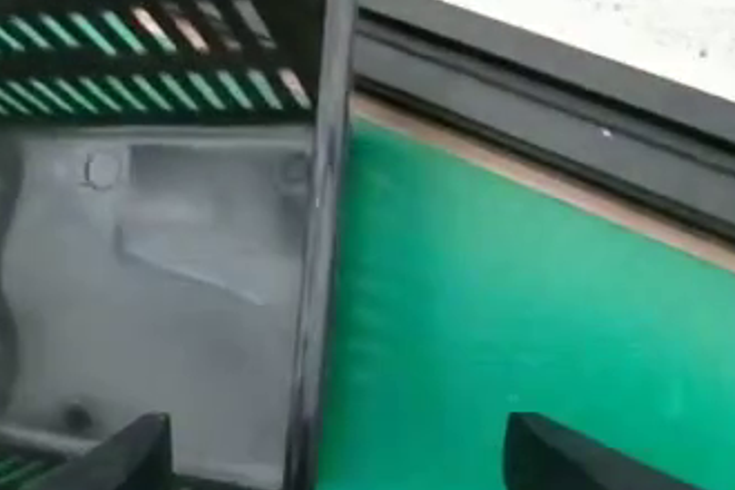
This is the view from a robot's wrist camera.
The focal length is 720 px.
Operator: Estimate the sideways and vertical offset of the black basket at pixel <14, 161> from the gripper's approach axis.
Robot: 80 millimetres left; 27 millimetres up
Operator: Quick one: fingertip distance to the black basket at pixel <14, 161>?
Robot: 134 millimetres
